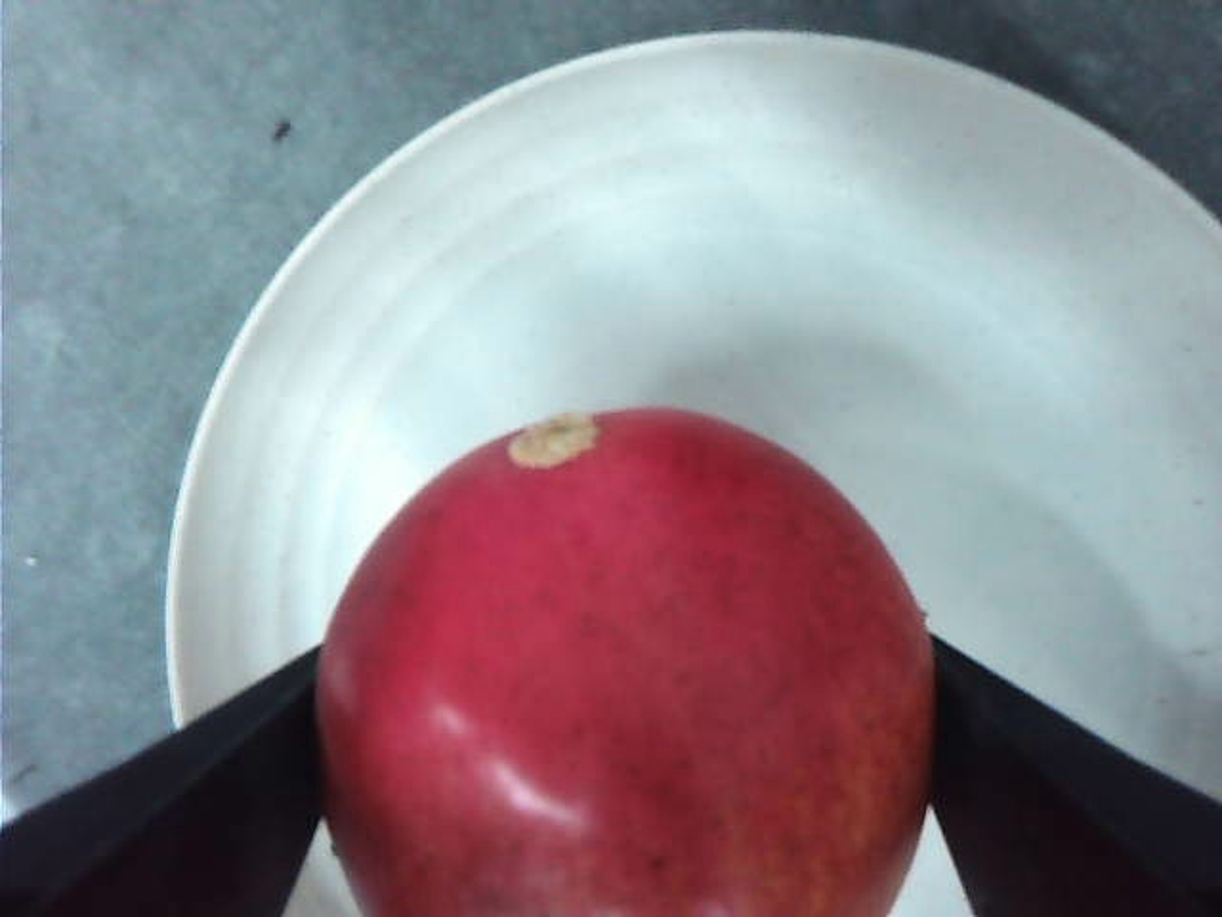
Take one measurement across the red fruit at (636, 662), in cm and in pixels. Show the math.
Actual span ≈ 7.0 cm
Opposite edges: (319, 662), (932, 662)
Span in pixels = 932 − 319 = 613 px
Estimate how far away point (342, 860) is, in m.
0.093
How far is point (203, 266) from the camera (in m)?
0.186
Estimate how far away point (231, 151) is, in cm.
18.3
